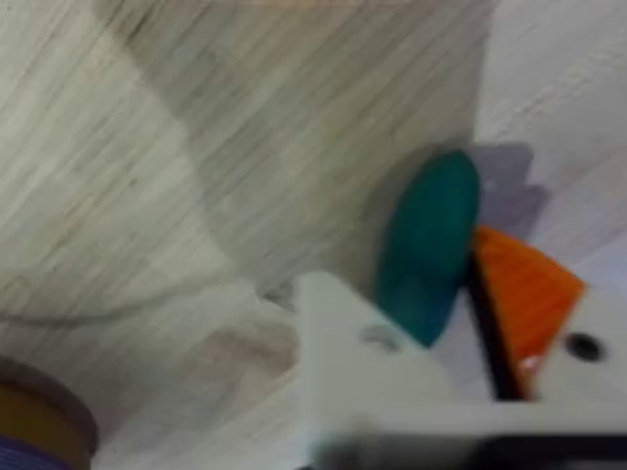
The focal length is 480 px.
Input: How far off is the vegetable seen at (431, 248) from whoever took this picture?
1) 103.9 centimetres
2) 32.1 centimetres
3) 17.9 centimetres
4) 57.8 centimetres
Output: 3
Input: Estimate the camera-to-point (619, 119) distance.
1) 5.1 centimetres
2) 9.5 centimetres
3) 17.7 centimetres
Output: 3
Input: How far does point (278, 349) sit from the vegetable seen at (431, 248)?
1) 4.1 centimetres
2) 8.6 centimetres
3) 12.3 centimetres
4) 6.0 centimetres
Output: 2
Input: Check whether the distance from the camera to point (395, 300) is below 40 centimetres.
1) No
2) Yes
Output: 2
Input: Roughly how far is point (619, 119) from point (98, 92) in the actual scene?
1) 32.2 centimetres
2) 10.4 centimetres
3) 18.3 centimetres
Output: 3
